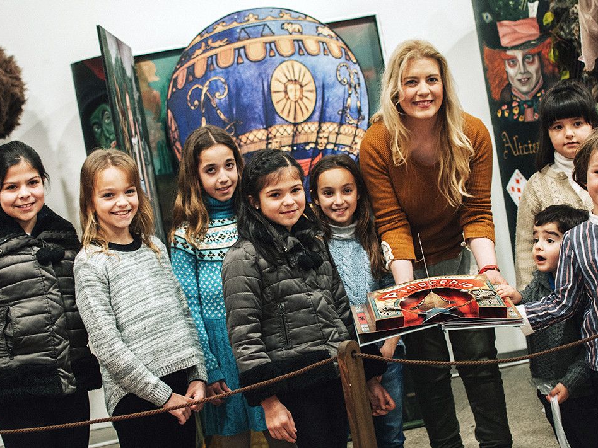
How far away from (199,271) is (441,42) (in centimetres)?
231

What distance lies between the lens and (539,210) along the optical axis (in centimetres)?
331

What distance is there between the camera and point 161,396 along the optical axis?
112 inches

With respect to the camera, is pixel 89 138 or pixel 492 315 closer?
pixel 492 315

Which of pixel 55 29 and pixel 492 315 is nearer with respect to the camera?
pixel 492 315

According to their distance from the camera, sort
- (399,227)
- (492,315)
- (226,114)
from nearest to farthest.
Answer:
(492,315) → (399,227) → (226,114)

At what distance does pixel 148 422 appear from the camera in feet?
9.68

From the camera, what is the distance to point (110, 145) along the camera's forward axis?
14.9ft

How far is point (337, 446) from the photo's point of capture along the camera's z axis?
2.85 metres

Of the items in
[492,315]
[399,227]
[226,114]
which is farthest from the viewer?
[226,114]

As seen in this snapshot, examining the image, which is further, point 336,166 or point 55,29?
point 55,29

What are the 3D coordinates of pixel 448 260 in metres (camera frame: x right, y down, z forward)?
(0.65, 0.16, 3.37)

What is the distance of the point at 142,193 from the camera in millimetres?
3194

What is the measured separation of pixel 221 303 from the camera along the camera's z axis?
324 centimetres

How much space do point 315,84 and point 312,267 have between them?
1490 mm

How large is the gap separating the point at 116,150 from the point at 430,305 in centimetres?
141

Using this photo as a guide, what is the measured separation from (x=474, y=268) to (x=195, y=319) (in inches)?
50.7

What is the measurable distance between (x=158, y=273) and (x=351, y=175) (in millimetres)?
898

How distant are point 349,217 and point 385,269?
0.27m

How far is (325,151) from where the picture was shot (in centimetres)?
412

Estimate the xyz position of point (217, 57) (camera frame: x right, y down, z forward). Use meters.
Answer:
(-0.43, -0.87, 4.07)

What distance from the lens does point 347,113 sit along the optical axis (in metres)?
4.13

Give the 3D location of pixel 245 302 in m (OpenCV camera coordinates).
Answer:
(-0.19, 0.27, 2.73)
